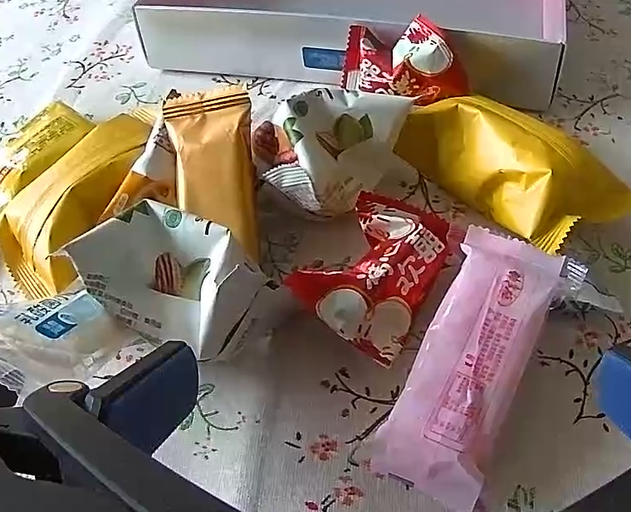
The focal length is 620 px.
Prompt: Relative to the camera, is the surface at x=371, y=65 farther off than the surface at x=232, y=321?
Response: yes

Prompt: Tell me if the surface at x=570, y=212 is farther away than the surface at x=594, y=38.
Response: no

Prompt: Range to the surface at x=477, y=378? Tell me briefly.
Response: Seen from the camera, the surface at x=477, y=378 lies at a depth of 200 millimeters.

Prompt: Find the depth of the surface at x=331, y=191. Tell me briefly.
Response: The range from the camera to the surface at x=331, y=191 is 247 millimeters.

Prompt: Could you estimate how far the surface at x=34, y=135 is from the camera? Tell me briefly.
Response: Relative to the camera, the surface at x=34, y=135 sits at a depth of 320 millimeters.

